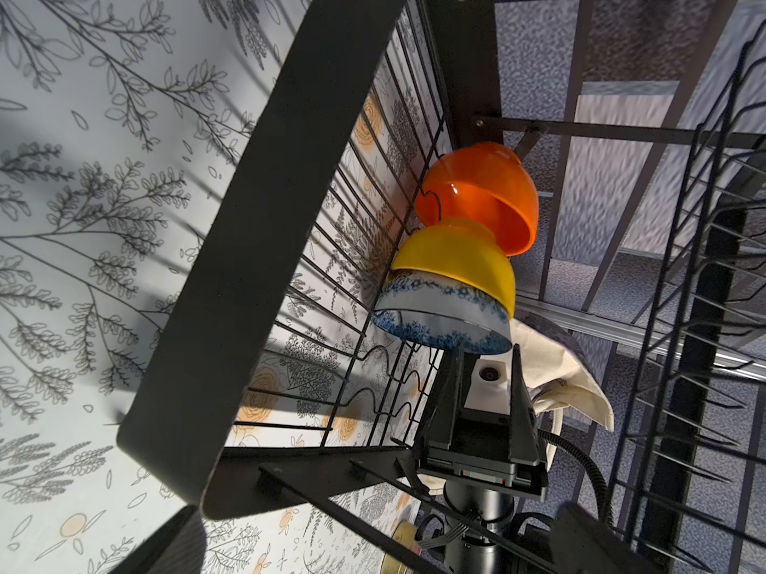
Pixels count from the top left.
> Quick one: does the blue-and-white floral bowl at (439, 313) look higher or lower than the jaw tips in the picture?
In the picture, the blue-and-white floral bowl at (439, 313) appears higher than the jaw tips.
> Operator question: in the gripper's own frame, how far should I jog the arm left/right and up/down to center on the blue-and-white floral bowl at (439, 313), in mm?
Go 44 millimeters to the right and 20 millimeters down.
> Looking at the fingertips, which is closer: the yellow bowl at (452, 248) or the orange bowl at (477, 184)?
That would be the yellow bowl.
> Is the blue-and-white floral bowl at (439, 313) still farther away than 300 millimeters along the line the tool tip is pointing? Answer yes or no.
no
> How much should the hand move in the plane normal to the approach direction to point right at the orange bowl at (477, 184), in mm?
To line the gripper up with the orange bowl at (477, 184) in its own frame, it should move 75 millimeters to the right and 50 millimeters up.
